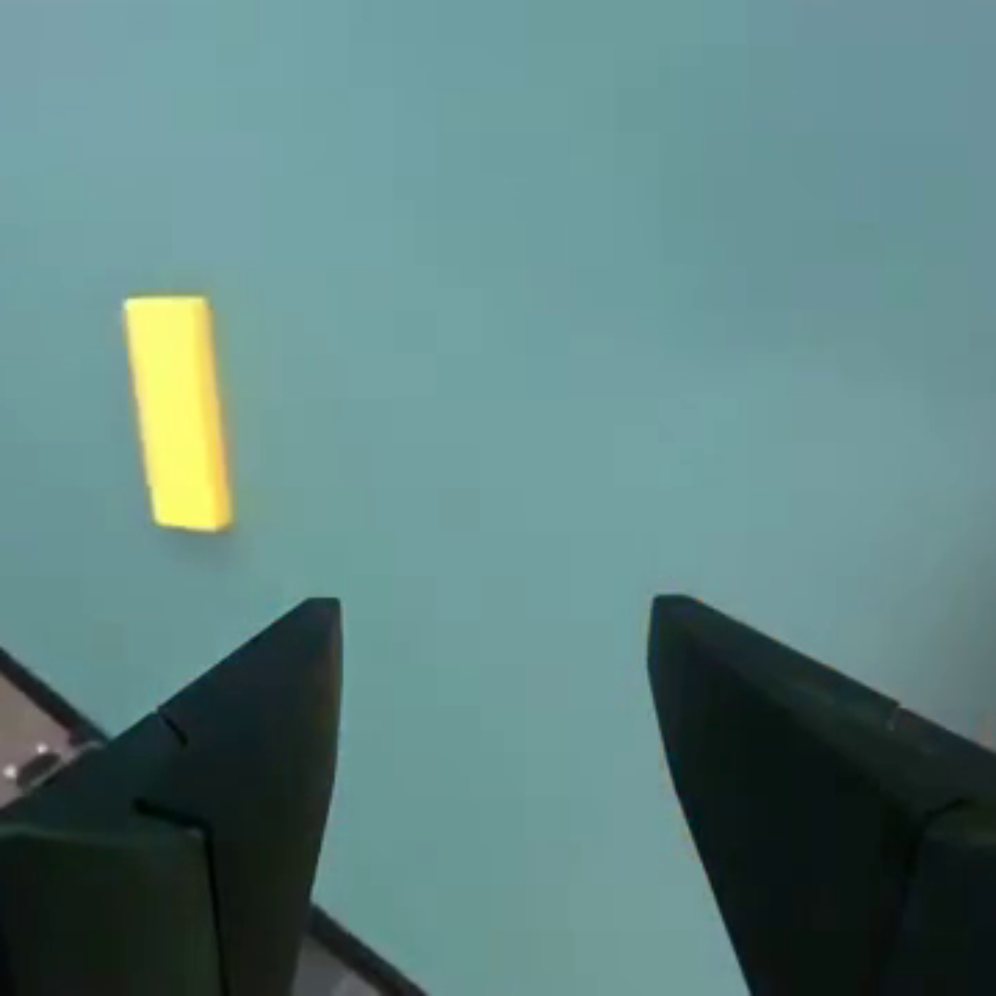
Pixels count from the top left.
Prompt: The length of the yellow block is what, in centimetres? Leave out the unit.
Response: 9.1

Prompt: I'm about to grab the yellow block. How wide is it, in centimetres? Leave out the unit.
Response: 3.2

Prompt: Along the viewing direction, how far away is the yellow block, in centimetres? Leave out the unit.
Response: 33.5

